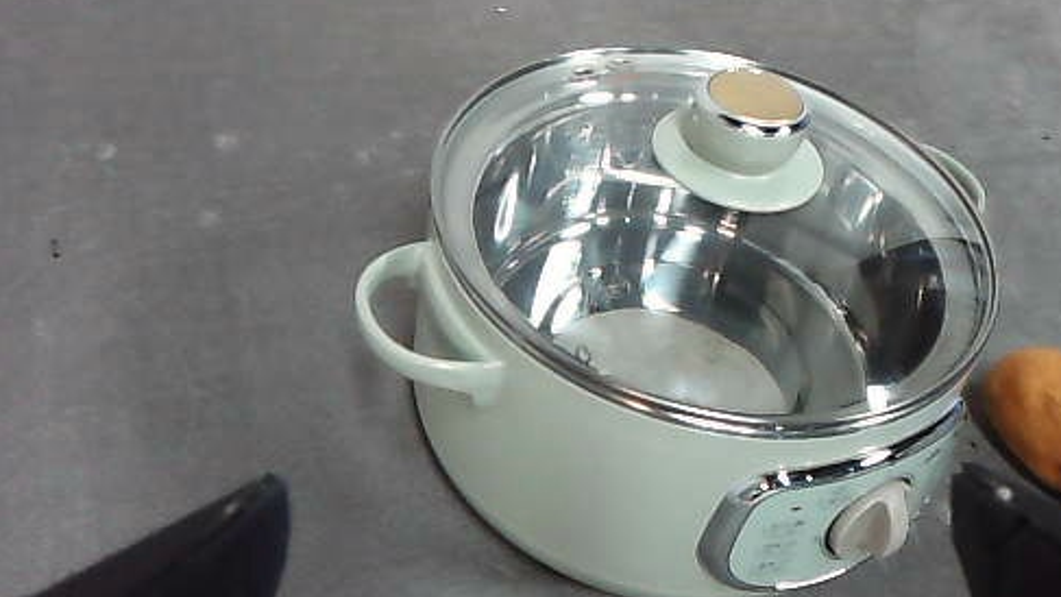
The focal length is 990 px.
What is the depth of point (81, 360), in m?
0.474
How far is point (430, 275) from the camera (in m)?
0.383
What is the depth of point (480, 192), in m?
0.420
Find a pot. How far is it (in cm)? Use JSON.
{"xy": [628, 456], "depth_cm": 34.5}
